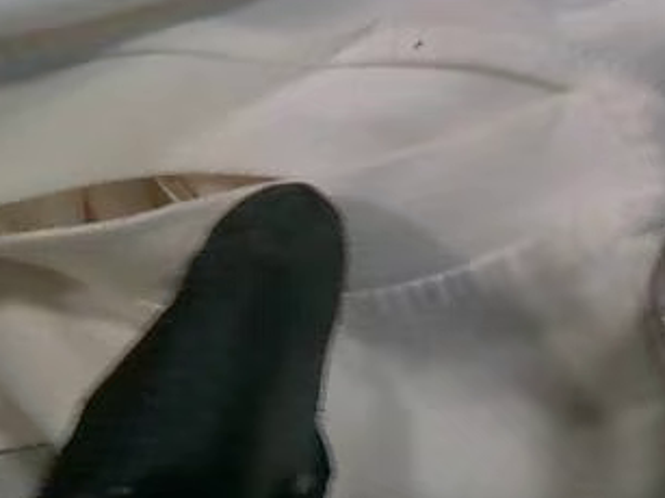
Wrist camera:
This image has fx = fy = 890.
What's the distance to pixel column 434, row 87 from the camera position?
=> 11.5 centimetres
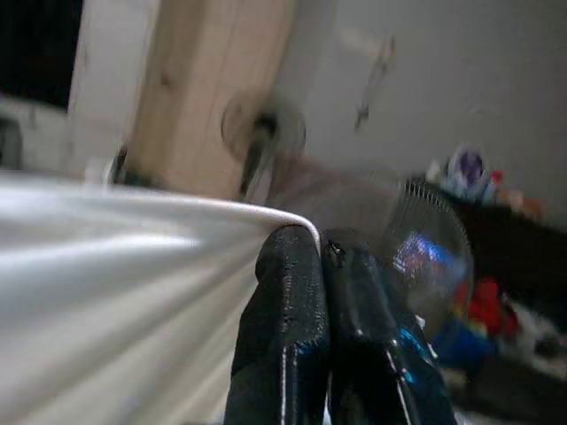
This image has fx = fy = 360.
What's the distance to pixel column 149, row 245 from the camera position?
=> 10.5 centimetres
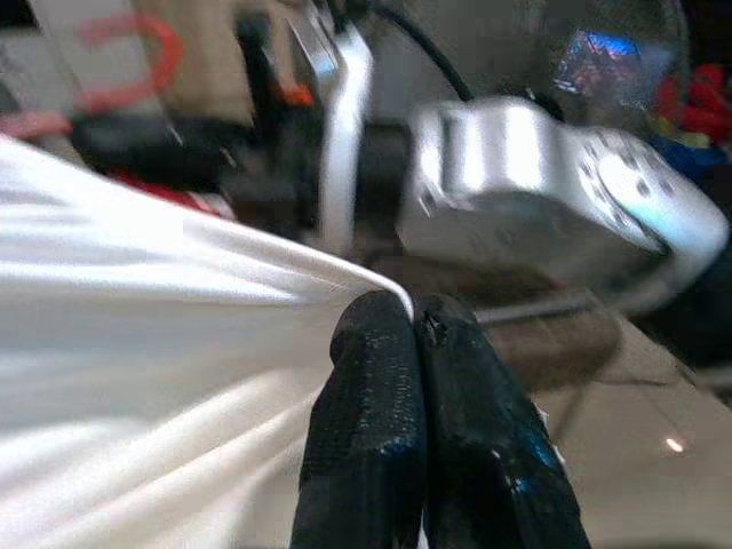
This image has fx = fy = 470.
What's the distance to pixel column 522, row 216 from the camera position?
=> 17.7 centimetres
